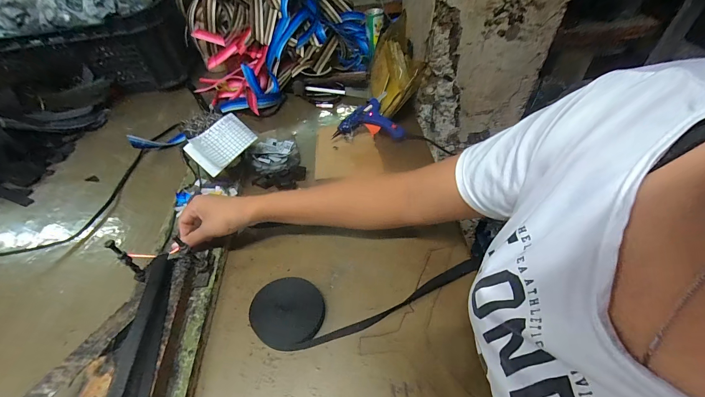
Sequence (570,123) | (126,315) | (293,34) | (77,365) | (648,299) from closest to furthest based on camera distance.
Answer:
1. (648,299)
2. (570,123)
3. (77,365)
4. (126,315)
5. (293,34)

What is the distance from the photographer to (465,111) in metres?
0.607

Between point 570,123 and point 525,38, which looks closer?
point 570,123

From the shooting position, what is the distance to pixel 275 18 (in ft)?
2.644

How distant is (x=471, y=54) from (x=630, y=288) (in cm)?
47.2

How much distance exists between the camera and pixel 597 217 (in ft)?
0.633

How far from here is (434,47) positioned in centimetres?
52.6

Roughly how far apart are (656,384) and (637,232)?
79 millimetres

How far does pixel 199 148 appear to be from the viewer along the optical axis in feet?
1.515

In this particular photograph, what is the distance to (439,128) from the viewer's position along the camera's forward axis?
672 millimetres

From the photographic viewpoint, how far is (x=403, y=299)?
1.267 ft

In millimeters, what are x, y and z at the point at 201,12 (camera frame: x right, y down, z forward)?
(-420, -516, 829)

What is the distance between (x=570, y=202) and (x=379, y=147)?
0.441m

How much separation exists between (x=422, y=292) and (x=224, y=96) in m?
0.702

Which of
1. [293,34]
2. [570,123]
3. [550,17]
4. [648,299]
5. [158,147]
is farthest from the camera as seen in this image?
[293,34]

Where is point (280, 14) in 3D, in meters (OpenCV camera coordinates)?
(-0.191, -0.488, 0.791)

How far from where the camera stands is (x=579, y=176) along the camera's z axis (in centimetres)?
21.0

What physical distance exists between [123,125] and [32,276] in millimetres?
438

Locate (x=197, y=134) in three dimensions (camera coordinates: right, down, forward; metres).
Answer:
(-0.246, -0.101, 0.473)

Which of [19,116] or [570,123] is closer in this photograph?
[570,123]

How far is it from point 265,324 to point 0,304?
1.249ft

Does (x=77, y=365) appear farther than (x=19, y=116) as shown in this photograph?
No

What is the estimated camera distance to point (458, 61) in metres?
0.536
